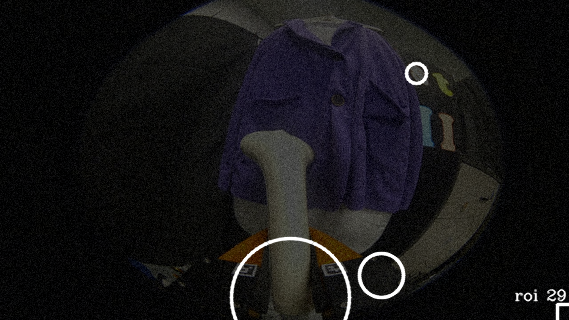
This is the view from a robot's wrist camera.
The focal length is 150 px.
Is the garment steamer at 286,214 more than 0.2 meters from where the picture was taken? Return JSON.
{"estimate": false}
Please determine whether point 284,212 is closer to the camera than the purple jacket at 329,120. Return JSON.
{"estimate": true}
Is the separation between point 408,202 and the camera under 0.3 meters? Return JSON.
{"estimate": true}
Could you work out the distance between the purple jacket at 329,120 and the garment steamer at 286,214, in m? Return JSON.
{"estimate_m": 0.148}
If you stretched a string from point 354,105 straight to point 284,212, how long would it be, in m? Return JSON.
{"estimate_m": 0.186}
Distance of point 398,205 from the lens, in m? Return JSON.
{"estimate_m": 0.181}
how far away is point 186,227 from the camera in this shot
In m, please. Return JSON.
{"estimate_m": 0.628}
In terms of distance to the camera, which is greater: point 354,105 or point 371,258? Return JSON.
{"estimate": "point 354,105"}
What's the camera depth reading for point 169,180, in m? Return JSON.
{"estimate_m": 0.552}
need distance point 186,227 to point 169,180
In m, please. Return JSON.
{"estimate_m": 0.342}
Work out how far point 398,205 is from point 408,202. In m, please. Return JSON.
{"estimate_m": 0.038}
